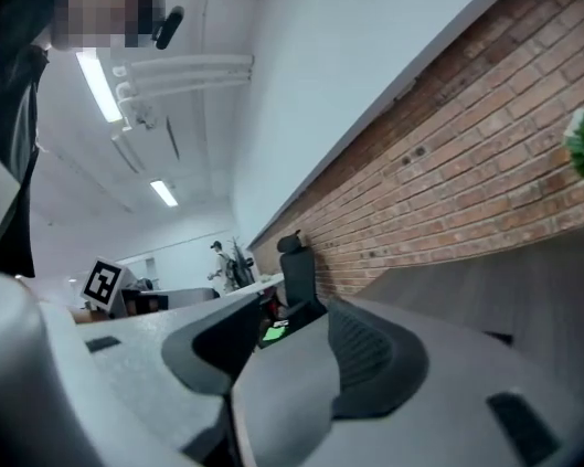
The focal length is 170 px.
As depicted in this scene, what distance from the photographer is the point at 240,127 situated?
2.001 meters

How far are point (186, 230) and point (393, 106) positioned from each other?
15.730 feet

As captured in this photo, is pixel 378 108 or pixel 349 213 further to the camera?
pixel 349 213

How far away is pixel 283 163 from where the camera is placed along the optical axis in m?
1.240

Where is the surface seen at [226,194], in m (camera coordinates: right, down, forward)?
(-1.966, -1.140, 4.748)

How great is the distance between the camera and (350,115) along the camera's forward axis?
58.1cm

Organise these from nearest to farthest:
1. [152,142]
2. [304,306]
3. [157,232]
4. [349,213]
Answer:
[349,213] < [304,306] < [152,142] < [157,232]

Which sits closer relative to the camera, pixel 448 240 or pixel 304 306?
pixel 448 240

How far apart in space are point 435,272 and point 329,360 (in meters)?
0.501

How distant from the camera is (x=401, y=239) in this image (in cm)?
71.0

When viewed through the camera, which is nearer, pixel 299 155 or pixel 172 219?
pixel 299 155

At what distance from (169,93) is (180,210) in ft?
11.798

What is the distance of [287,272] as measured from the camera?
5.157 feet

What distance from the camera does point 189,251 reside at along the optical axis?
3.930 m

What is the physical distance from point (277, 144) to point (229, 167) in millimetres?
2661

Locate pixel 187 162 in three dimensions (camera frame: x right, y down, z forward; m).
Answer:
(-2.083, -1.357, 2.809)

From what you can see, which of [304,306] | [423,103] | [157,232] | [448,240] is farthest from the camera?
[157,232]

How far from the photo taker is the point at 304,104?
2.618 feet

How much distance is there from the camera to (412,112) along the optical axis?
1.516 feet

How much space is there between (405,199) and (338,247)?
61.4 cm

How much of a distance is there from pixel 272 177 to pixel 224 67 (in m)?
1.237

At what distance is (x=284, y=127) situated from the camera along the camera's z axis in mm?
1060

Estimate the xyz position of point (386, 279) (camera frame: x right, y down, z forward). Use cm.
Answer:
(42.6, 21.6, 68.7)
